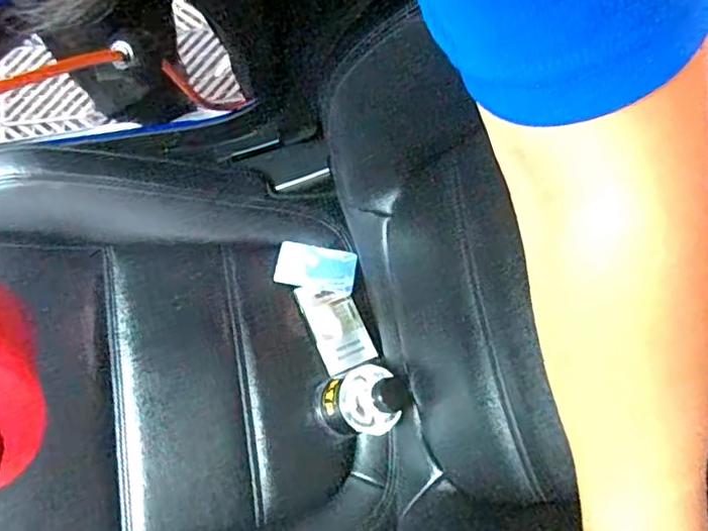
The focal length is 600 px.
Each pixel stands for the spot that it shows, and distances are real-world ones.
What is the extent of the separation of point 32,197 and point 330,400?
1.203ft

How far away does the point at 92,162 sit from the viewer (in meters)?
0.638

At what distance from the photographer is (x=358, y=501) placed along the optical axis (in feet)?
1.982

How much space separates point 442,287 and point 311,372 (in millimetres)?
186

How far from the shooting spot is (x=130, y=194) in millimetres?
648

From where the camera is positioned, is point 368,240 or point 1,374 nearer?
point 1,374

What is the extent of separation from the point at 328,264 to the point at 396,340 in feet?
0.409

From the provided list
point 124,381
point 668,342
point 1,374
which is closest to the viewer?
point 668,342

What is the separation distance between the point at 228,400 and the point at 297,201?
0.757 feet

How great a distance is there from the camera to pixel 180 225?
26.03 inches

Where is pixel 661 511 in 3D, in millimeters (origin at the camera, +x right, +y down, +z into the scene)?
(142, 113, 276)

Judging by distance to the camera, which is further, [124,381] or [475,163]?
[124,381]

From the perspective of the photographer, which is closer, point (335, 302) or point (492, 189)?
point (492, 189)

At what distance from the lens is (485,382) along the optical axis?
1.584 ft

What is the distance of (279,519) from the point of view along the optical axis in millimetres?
583

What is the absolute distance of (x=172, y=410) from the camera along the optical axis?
23.58 inches

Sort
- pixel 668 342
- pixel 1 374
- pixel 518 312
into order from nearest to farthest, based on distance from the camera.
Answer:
pixel 668 342, pixel 1 374, pixel 518 312

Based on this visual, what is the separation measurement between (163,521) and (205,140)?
0.397 metres

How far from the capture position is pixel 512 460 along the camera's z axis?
46.5 cm

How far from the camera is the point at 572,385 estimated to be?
273 mm

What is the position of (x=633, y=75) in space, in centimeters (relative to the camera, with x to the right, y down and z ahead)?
(8.5, -5.8, 18.2)

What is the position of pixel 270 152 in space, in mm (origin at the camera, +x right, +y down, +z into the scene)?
(-95, -128, 680)

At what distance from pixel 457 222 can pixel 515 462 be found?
198mm
